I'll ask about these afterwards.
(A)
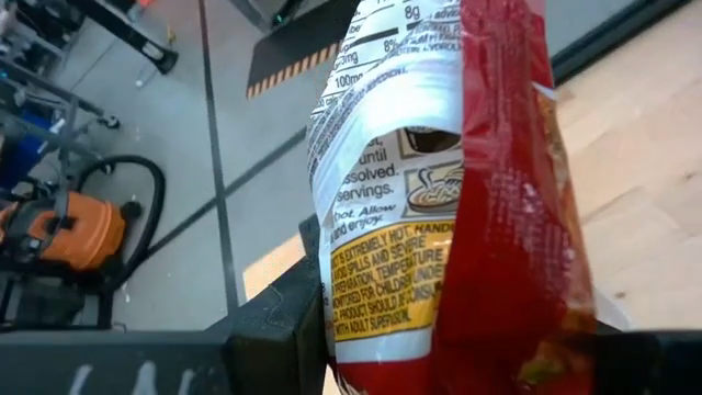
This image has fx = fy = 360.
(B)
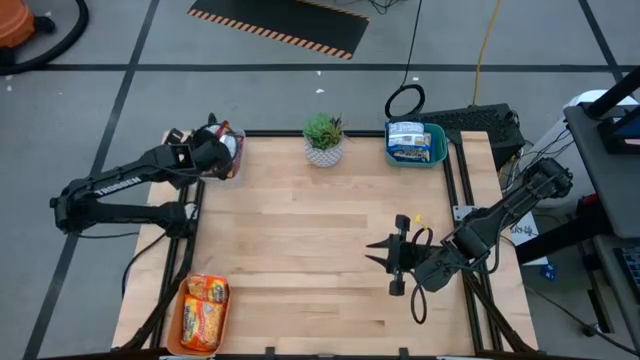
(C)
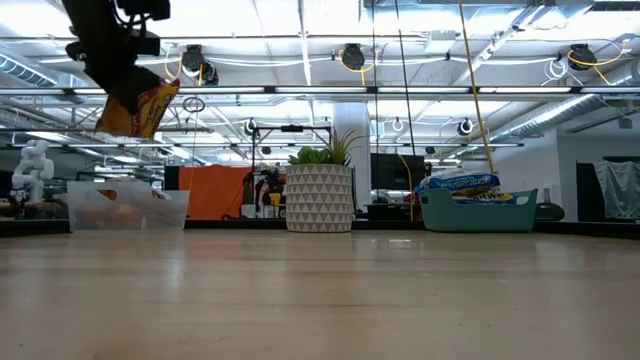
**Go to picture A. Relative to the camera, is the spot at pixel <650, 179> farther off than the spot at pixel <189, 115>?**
No.

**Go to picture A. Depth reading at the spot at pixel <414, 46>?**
7.4 centimeters.

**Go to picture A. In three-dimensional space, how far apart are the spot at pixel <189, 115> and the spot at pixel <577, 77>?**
266.9 centimeters.

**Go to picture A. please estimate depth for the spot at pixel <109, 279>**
217.8 centimeters.

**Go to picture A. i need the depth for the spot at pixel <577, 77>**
32.2 centimeters.

